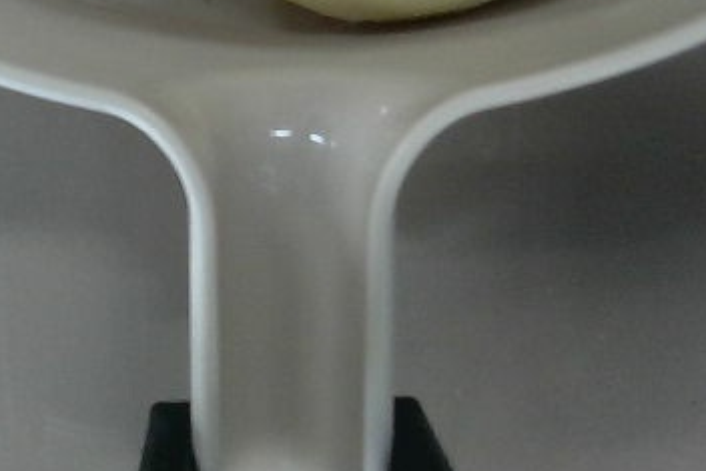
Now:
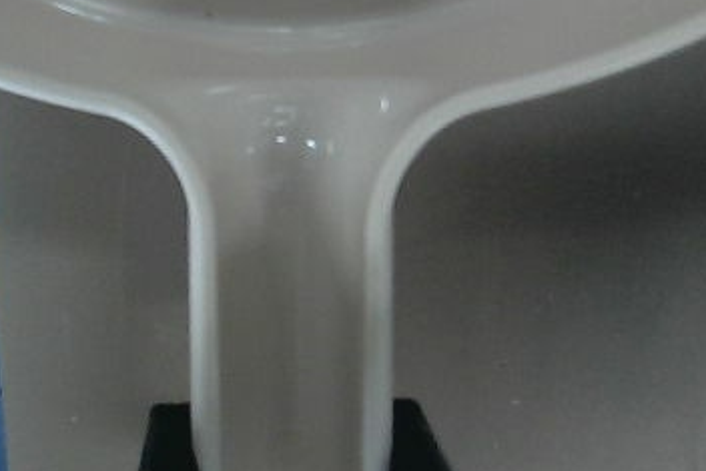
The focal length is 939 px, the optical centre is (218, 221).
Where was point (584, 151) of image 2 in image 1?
[489, 247]
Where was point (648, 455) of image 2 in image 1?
out of view
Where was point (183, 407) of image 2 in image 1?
on the gripper
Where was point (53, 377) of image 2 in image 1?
out of view
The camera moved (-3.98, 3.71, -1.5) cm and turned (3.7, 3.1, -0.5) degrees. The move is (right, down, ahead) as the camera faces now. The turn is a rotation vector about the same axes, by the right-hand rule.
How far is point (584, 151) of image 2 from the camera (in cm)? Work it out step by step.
Same point in image 1: (489, 247)
Lens distortion: small
Corrected for the turn = (489, 247) rotated by (-3.7, -3.1, 0.5) degrees = (435, 309)
Disparity in y = 309 - 151 = 158 px
Pixels from centre = 309 - 221 = 88 px
Depth = (focal length * move down - pixels from centre * move ahead) / disparity = (939 * 3.71 - 88 * (-1.5)) / 158 = (3483.69 - (-132)) / 158 = 3615.69 / 158 = 22.9 cm
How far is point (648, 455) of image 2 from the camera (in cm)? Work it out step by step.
Same point in image 1: out of view, so can't triangulate
Estimated depth ~ 24.8 cm
